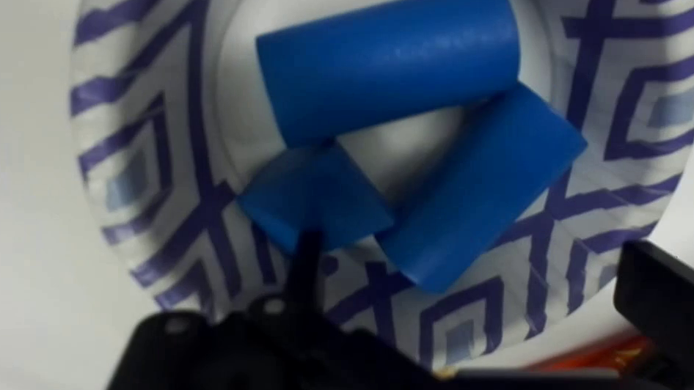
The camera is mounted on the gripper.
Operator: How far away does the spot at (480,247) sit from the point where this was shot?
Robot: About 15.7 centimetres.
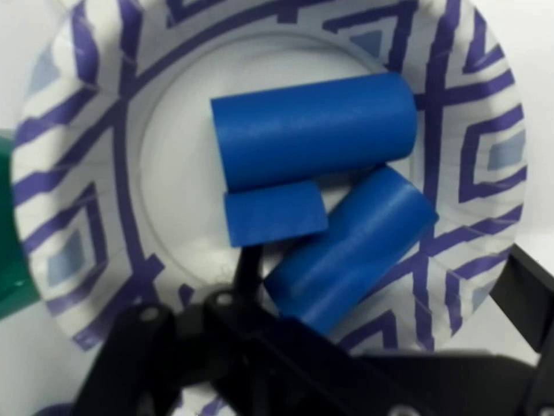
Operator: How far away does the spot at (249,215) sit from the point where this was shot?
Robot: About 14.4 centimetres.
